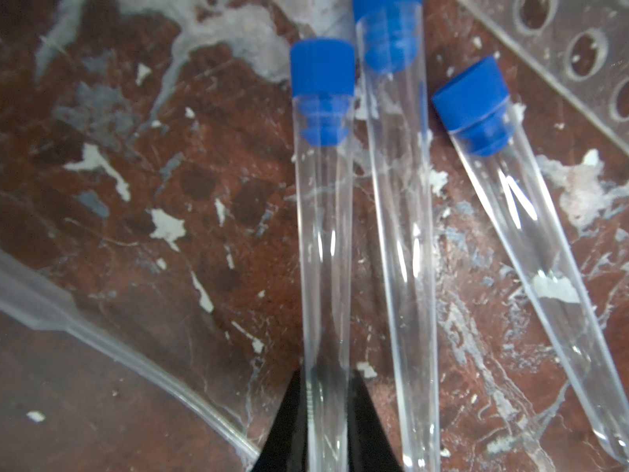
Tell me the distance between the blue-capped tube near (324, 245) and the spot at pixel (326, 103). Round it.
Around 0.04 metres, point to point.

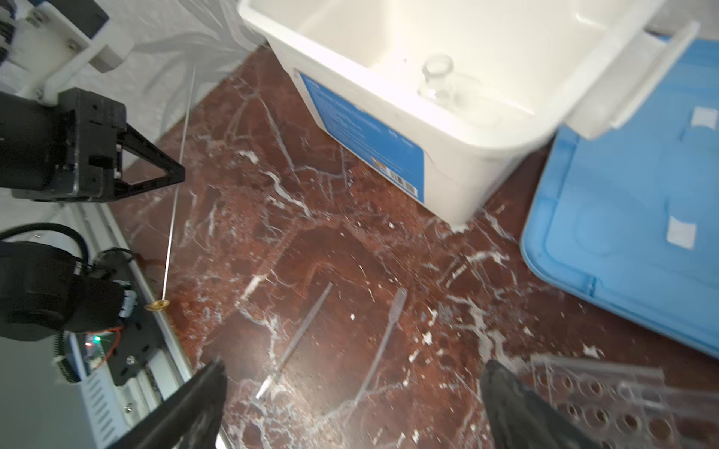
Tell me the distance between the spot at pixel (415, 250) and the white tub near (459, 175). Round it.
Around 0.12 metres, point to point.

